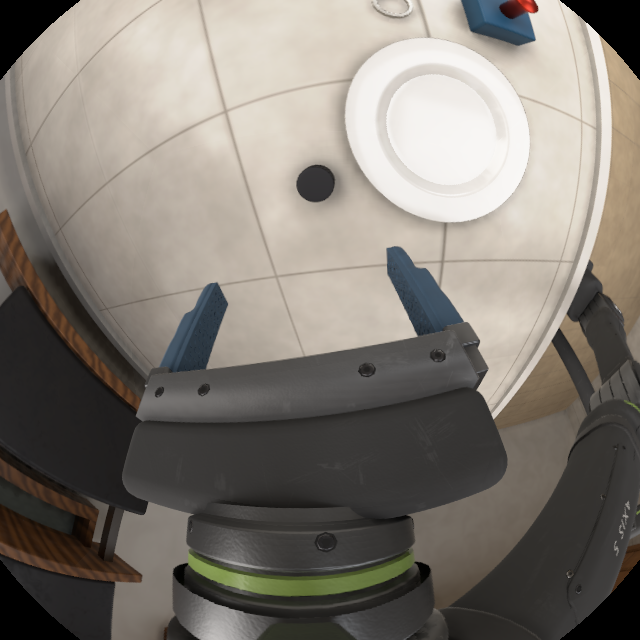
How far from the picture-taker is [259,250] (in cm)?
39.5

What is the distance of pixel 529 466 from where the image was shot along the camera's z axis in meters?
2.492

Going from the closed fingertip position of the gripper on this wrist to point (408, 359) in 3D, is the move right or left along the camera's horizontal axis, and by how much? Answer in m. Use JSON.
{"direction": "right", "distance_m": 0.037}

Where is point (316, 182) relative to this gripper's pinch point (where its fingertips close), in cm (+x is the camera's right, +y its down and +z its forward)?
(0.8, -15.2, 12.9)

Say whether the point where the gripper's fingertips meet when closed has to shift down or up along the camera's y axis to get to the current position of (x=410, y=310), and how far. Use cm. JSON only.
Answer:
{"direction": "down", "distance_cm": 2.3}

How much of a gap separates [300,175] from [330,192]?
0.046 metres

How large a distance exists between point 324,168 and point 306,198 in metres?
0.049

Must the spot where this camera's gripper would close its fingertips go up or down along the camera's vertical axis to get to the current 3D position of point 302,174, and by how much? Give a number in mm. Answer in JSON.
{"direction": "up", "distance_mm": 161}

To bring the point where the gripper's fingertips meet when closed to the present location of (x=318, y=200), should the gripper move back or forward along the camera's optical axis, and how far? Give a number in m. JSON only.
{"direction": "forward", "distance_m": 0.146}

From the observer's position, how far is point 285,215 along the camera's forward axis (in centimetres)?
34.9

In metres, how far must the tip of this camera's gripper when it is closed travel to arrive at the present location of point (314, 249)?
0.251

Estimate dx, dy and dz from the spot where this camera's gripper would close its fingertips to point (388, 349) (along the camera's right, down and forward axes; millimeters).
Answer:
(32, 37, -84)

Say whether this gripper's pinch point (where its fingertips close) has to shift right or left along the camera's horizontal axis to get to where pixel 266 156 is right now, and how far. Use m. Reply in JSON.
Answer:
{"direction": "left", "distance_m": 0.065}

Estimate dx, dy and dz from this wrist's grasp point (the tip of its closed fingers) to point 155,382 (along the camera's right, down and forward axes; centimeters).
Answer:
(-4.9, 5.2, -7.8)

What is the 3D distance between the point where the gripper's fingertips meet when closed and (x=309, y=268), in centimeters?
26.8

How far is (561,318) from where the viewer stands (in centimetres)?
39.1

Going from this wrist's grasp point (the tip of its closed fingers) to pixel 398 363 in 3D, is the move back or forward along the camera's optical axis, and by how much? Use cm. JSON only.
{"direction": "back", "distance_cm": 8.9}

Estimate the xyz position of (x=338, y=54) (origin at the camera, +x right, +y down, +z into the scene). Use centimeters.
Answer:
(2.4, -34.3, 17.3)

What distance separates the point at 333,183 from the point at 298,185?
46 mm

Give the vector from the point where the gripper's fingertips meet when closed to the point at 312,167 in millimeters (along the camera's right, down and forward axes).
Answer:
(2, -168, 115)
